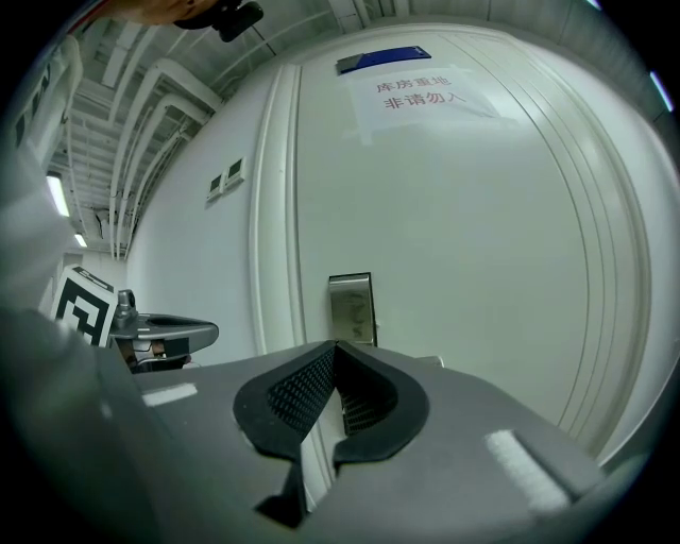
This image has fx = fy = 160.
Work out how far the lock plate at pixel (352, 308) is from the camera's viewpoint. 23.8 cm
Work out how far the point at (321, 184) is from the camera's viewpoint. 27.7 cm
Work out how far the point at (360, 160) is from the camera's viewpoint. 25.2 cm
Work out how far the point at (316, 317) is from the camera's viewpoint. 26.8 cm
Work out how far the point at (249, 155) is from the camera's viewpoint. 36.9 cm
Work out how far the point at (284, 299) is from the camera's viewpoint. 28.9 cm
